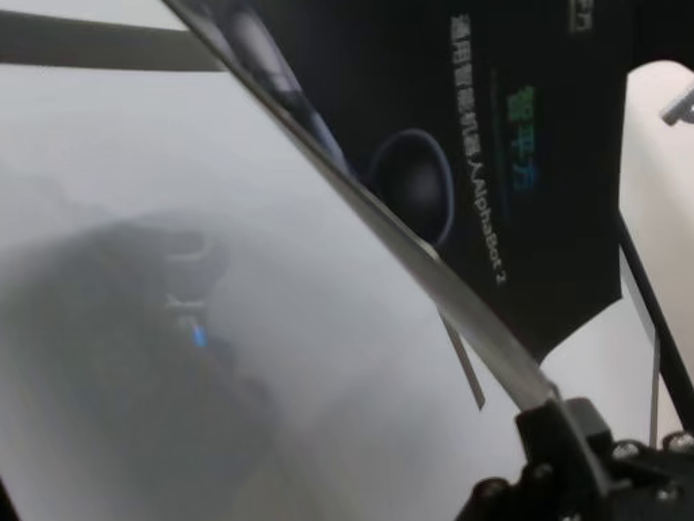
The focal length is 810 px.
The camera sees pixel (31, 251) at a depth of 19.7cm.
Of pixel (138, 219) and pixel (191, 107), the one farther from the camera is pixel (191, 107).
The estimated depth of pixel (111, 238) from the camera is 22.2cm.
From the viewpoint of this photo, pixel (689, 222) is 144.5cm away.
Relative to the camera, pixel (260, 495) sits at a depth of 24.4cm.
